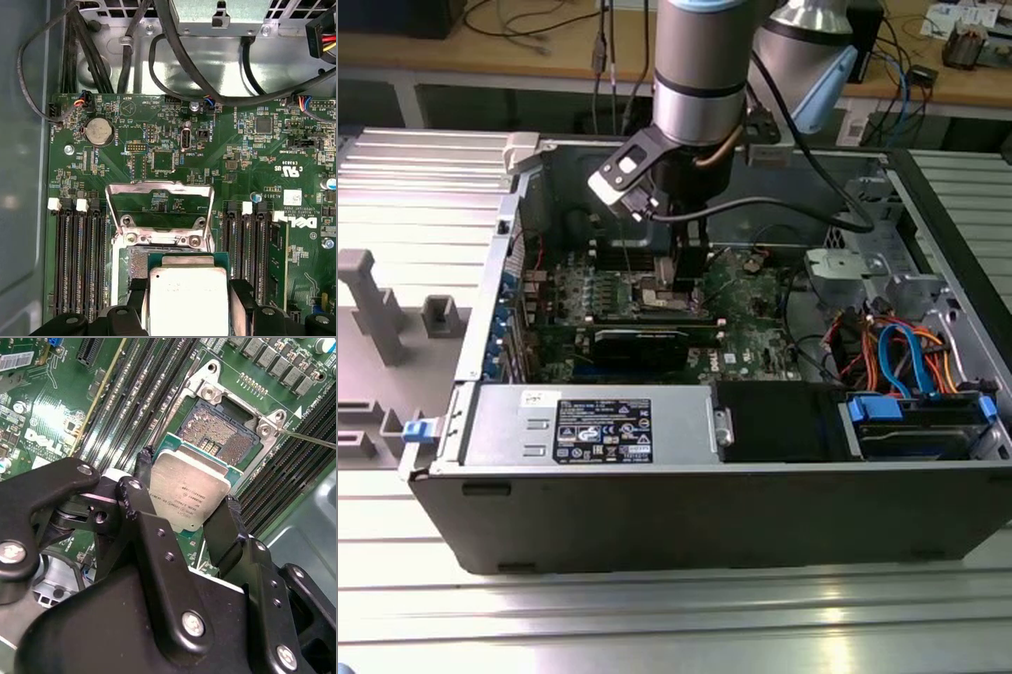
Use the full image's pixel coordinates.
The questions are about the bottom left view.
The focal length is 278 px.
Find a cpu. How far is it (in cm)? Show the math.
Location: (188, 491)
Opposite edges: (150, 470), (218, 506)
Apparent size = sqrt((218 - 150)^2 + (506 - 470)^2) = 77 px
Real size ≈ 4.2 cm
Distance = focal length * real size / apparent size = 278 * 4.2 / 77 = 15.2 cm
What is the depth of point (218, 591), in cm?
8.8
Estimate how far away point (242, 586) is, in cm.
10.1
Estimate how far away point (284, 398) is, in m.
0.179
